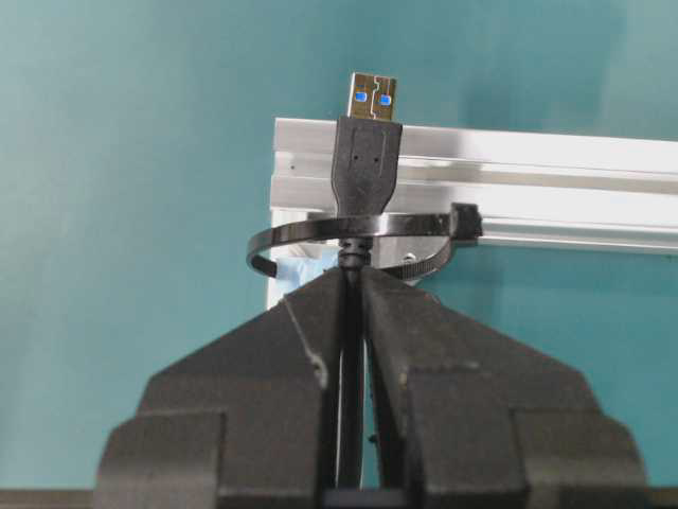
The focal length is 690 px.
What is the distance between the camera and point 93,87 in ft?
0.787

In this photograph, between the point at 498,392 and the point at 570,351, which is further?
the point at 570,351

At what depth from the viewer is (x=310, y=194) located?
203 mm

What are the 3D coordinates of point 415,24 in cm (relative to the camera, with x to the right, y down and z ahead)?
(2.9, -8.7, 24.9)

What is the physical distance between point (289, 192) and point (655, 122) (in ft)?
0.445

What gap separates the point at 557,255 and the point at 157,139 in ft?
0.463

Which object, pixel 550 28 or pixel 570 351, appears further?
pixel 550 28

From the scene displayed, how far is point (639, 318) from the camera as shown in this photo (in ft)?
0.742

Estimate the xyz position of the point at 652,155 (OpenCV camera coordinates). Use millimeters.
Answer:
(96, -33, 209)

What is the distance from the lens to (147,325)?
0.723 ft

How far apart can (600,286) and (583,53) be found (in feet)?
0.282

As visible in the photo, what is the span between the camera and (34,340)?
0.716ft

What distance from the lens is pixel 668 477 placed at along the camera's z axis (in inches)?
8.45

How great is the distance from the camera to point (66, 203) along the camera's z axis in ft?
0.753

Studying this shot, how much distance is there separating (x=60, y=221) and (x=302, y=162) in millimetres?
85

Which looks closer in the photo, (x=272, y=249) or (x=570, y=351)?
(x=272, y=249)

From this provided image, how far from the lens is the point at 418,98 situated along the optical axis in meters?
0.242
